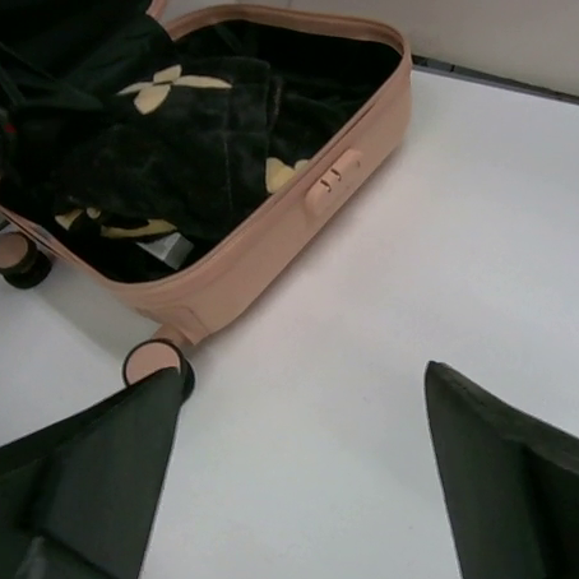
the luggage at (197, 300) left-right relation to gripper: left
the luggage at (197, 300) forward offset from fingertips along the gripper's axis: 194 millimetres
